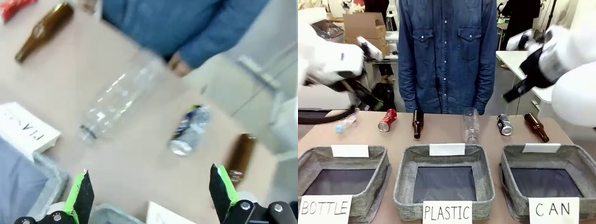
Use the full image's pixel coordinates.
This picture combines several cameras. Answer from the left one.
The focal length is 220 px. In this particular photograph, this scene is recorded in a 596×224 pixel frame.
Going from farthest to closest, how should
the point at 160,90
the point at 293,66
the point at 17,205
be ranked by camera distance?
the point at 293,66 → the point at 160,90 → the point at 17,205

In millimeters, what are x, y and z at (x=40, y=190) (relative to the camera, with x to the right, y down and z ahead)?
(-214, 154, 380)

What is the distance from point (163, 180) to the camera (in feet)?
1.50

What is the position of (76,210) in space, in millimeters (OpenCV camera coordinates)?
(-39, 53, 106)

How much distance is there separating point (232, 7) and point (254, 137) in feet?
1.03

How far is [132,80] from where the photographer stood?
51.4 centimetres

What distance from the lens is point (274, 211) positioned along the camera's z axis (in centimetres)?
8.6

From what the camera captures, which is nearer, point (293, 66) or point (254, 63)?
point (293, 66)

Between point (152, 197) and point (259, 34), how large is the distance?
1533mm

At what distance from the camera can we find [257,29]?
143.9 centimetres

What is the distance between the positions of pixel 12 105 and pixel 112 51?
26.9 cm

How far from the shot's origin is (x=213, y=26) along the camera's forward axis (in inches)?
20.03

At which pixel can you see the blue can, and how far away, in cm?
[190,130], 46.0 cm

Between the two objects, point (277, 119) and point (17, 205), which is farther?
point (277, 119)

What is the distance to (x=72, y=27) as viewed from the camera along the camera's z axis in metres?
0.52

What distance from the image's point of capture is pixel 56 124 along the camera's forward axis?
437 millimetres

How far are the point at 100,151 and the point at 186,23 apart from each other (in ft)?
1.22

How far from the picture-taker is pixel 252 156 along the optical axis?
53.4cm
